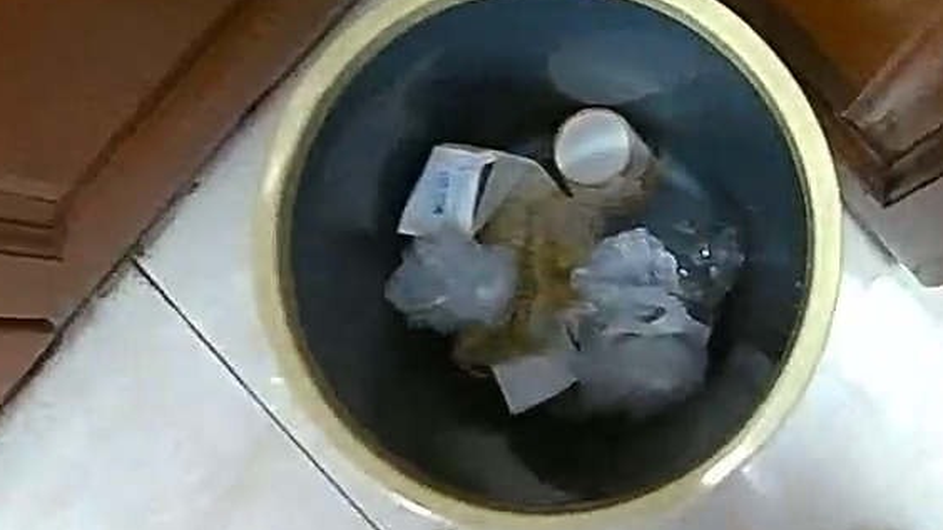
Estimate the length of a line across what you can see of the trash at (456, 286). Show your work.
Actual span ~ 6.5 cm
Opposite edges: (399, 264), (510, 307)
Span in pixels = sqrt((510 - 399)**2 + (307 - 264)**2) = 119 px
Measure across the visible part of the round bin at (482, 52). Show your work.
Actual span ~ 24.2 cm
Opposite edges: (256, 230), (838, 248)
Span in pixels = sqrt((838 - 256)**2 + (248 - 230)**2) = 582 px
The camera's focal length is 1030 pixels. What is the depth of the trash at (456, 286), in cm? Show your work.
Distance from the camera = focal length * actual span / span in pixels = 1030 * 6.5 / 119 = 56.3 cm
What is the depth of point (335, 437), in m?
0.423
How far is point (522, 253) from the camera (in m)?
0.576
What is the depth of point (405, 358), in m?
0.566
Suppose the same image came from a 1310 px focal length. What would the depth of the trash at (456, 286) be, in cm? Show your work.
Distance from the camera = focal length * actual span / span in pixels = 1310 * 6.5 / 119 = 71.6 cm
